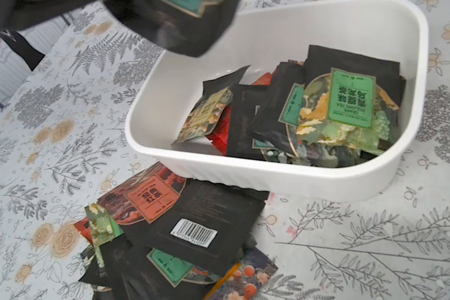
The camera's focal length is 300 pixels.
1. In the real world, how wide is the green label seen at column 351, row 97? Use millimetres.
36 millimetres
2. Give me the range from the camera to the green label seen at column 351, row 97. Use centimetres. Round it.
24 centimetres or so.
